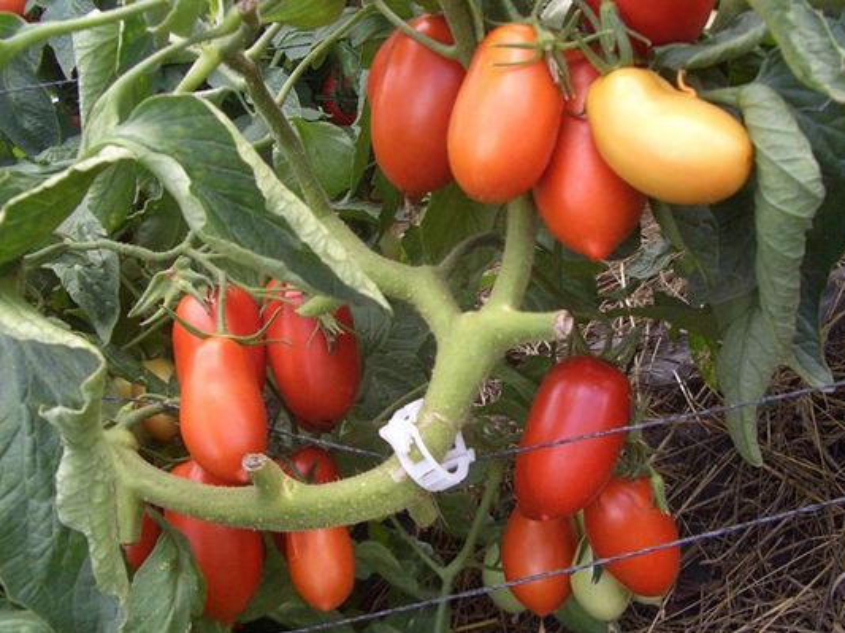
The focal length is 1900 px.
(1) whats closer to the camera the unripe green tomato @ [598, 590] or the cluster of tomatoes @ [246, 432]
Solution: The cluster of tomatoes
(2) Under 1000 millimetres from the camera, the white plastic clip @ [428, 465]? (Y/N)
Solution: Y
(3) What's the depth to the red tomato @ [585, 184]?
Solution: ~685 millimetres
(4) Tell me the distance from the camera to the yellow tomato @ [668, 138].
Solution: ~648 millimetres
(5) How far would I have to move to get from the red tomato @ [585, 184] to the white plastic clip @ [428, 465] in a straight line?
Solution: ~121 millimetres
